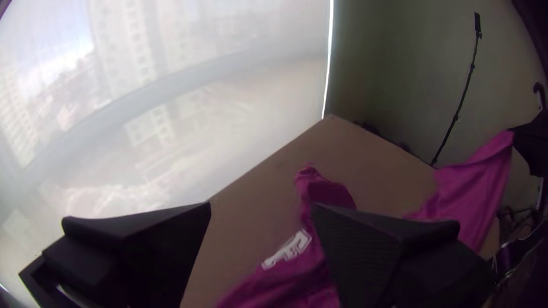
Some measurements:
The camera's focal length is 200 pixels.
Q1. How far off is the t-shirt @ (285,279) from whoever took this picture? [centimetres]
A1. ~26.3 centimetres

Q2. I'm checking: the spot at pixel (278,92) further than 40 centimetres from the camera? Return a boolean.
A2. True

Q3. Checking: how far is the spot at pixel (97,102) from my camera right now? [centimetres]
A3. ~32.2 centimetres

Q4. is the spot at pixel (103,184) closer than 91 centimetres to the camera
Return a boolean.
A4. True

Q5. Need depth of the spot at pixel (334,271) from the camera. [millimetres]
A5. ~80 millimetres

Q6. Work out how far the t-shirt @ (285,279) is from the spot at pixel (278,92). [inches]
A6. ~24.8 inches

